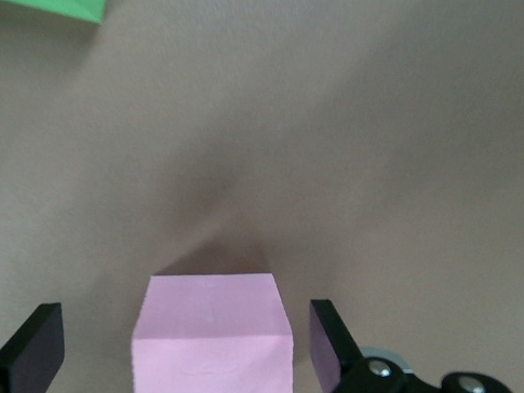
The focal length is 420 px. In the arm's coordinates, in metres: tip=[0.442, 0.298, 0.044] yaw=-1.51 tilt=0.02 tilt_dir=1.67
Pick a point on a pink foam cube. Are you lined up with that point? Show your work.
Pink foam cube: pixel (211, 344)
Going straight down, the gripper lands at: (194, 262)
Error right in the image ≈ 0.009 m
Error up in the image ≈ -0.013 m
Image right, in the arm's axes = (cos(yaw), sin(yaw)) = (cos(-1.51), sin(-1.51)) = (0.061, -0.998)
Image up, in the arm's axes = (-sin(yaw), cos(yaw)) = (0.998, 0.061)
Move = error right * image right + error up * image up = 0.009 * (0.061, -0.998) + (-0.013) * (0.998, 0.061) = (-0.012, -0.010) m
Goal = tip + move = (0.442, 0.298) + (-0.012, -0.010) = (0.430, 0.288) m
Length of the move = sqrt((-0.012)^2 + (-0.010)^2) = 0.016 m
Lined up (within 0.02 m)? 0.016 < 0.02, so yes
